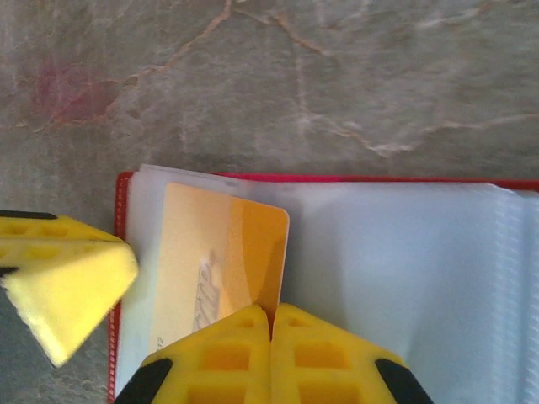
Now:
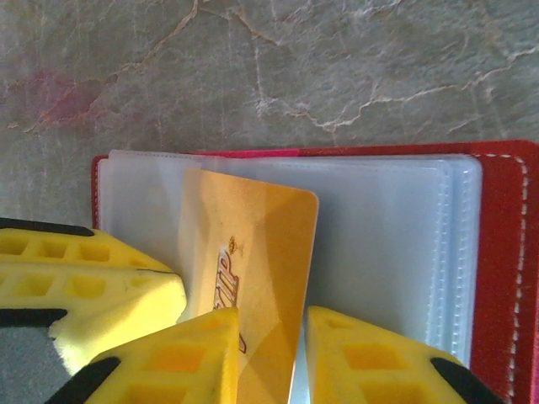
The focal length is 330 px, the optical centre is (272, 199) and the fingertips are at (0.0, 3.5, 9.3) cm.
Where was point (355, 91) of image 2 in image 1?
[416, 113]
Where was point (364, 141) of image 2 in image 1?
[426, 170]
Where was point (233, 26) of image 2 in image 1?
[272, 31]
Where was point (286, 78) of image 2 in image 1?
[333, 93]
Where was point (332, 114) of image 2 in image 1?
[387, 137]
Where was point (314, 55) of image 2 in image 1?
[368, 70]
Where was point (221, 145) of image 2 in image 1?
[255, 162]
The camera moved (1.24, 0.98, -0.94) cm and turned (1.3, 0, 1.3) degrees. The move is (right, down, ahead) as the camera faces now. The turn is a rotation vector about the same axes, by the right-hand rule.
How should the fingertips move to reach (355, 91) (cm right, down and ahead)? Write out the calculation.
Match in image 1: (416, 113)
Lens distortion: small
With the camera's turn undone = (416, 113) rotated by (-1.3, 0, -1.3) degrees = (413, 118)
Disparity in x = 413 - 355 = 58 px
Pixels from centre = 413 - 272 = 141 px
Depth = (focal length × move right - pixels from centre × move ahead) / disparity = (330 × 1.24 - 141 × (-0.94)) / 58 = (409.2 - (-132.54)) / 58 = 541.74 / 58 = 9.3 cm
Right of the camera = (x - centre x) × depth / focal length = (355 - 272) × 9.3 / 330 = 2.3 cm
Down from the camera = (y - centre y) × depth / focal length = (91 - 199) × 9.3 / 330 = -3.0 cm
Offset = (right, down, depth) - fingertips = (2.3, -3.0, 9.3) - (0.0, 3.5, 9.3) = (2.3, -6.5, 0.0) cm
Is that point where the fingertips would close? no
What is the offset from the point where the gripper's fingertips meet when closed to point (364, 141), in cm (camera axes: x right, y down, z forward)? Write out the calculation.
Match in image 1: (426, 170)
Lens distortion: small
With the camera's turn undone = (426, 170) rotated by (-1.3, 0, -1.3) degrees = (425, 174)
Disparity in x = 425 - 364 = 61 px
Pixels from centre = 425 - 272 = 153 px
Depth = (focal length × move right - pixels from centre × move ahead) / disparity = (330 × 1.24 - 153 × (-0.94)) / 61 = (409.2 - (-143.82)) / 61 = 553.02 / 61 = 9.1 cm
Right of the camera = (x - centre x) × depth / focal length = (364 - 272) × 9.1 / 330 = 2.5 cm
Down from the camera = (y - centre y) × depth / focal length = (141 - 199) × 9.1 / 330 = -1.6 cm
Offset = (right, down, depth) - fingertips = (2.5, -1.6, 9.1) - (0.0, 3.5, 9.3) = (2.5, -5.1, -0.2) cm
Is that point where the fingertips would close? no
